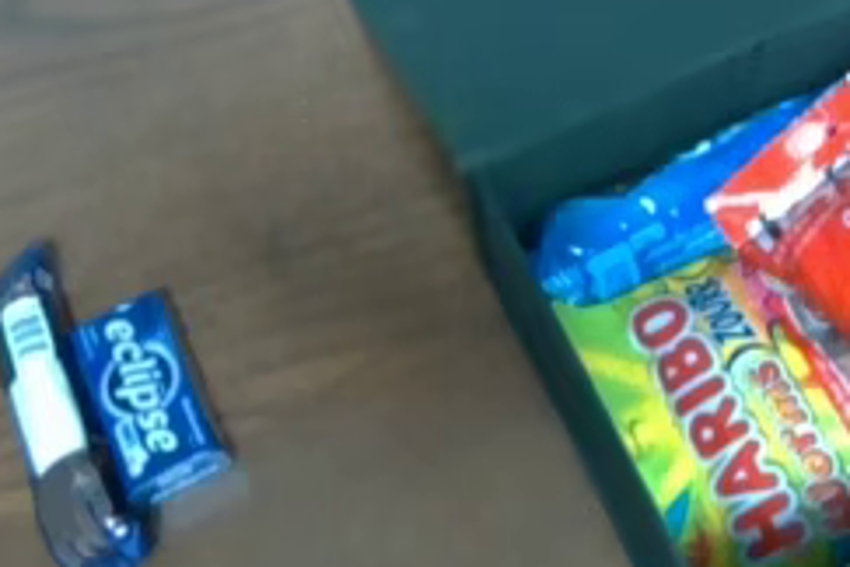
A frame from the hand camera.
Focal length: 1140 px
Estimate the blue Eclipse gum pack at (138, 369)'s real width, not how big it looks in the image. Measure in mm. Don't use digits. forty millimetres
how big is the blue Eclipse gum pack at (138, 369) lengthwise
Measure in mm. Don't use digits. seventy-nine millimetres
